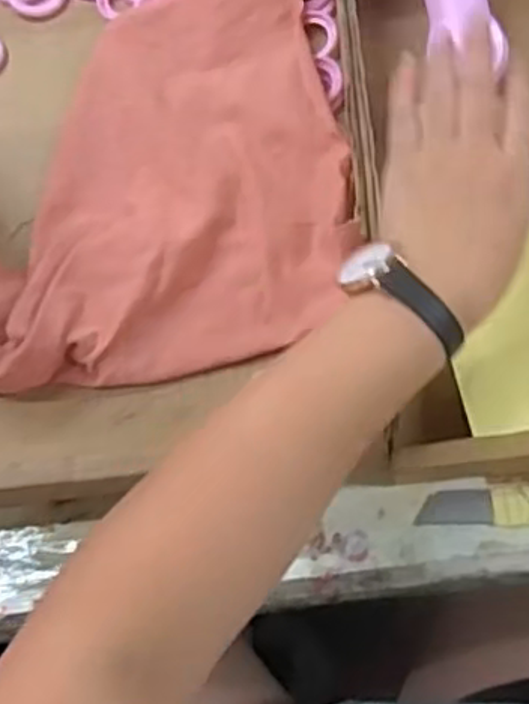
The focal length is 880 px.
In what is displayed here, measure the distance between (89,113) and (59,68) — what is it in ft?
0.185

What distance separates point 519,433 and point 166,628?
185 mm

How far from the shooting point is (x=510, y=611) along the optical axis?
0.667m

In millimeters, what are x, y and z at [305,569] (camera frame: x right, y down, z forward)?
(23, 109, 468)

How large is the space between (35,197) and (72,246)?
6.7 cm

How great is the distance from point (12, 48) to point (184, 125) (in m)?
0.138

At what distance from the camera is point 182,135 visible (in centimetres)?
53.7

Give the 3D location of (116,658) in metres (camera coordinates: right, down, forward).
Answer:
(-0.048, 0.101, 0.324)

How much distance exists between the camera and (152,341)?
1.622 ft

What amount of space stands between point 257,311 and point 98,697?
0.238 metres

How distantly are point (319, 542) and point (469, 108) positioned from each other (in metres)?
0.232

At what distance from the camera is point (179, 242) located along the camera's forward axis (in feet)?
1.643

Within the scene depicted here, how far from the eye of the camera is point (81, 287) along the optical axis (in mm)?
497

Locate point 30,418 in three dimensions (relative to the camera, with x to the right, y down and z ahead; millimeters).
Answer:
(-122, 33, 505)

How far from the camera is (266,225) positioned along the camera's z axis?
516mm

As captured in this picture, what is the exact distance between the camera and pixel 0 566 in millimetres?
494

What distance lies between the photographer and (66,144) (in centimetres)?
54.1

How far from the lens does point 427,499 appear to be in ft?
1.538
